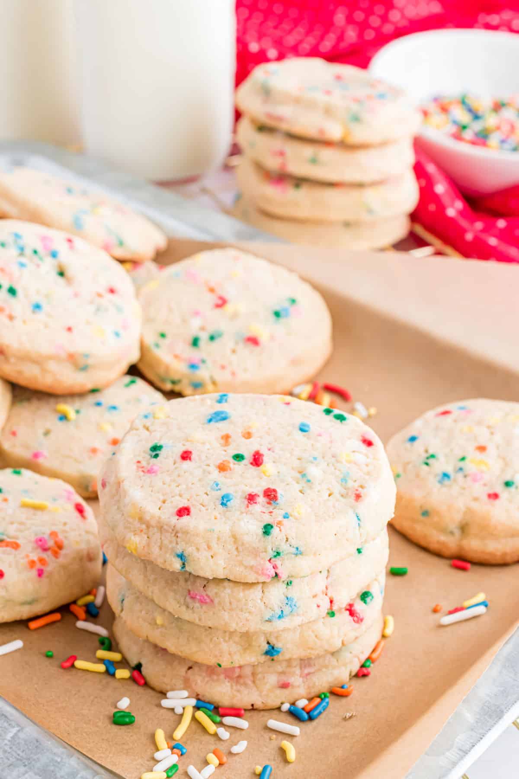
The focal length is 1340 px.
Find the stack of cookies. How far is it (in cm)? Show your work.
Location: (247, 547)
Edge pixels: (247, 395), (247, 706)
Apparent span = 706 - 395 = 311 px
Real span: about 6.3 cm
Depth = focal length * real span / apparent span = 1340 * 6.3 / 311 = 27.1 cm
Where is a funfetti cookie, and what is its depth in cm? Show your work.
Location: (247, 486)
Edge pixels: (100, 490), (394, 484)
Apparent span = sqrt((394 - 100)^2 + (490 - 484)^2) = 294 px
Real span: about 6.0 cm
Depth = focal length * real span / apparent span = 1340 * 6.0 / 294 = 27.3 cm
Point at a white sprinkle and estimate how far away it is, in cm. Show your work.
Location: (463, 615)
Edge pixels: (440, 622), (485, 608)
Apparent span = sqrt((485 - 440)^2 + (622 - 608)^2) = 47 px
Real span: about 1.1 cm
Depth = focal length * real span / apparent span = 1340 * 1.1 / 47 = 31.4 cm
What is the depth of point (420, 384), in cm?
38.6
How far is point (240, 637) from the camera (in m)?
0.268
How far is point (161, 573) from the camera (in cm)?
26.8
